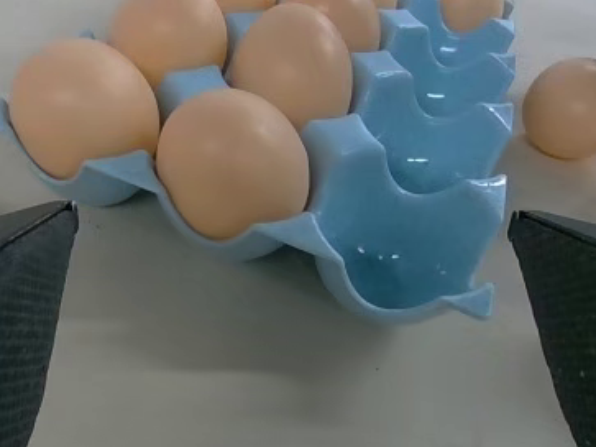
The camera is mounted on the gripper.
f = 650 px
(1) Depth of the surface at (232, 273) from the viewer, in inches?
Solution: 7.6 in
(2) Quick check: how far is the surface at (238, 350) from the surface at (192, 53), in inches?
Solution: 3.8 in
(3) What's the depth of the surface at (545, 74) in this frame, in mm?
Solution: 272 mm
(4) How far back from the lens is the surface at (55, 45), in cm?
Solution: 17.6 cm
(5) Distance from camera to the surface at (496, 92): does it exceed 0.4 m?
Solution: no
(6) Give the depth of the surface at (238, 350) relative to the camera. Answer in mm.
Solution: 170 mm
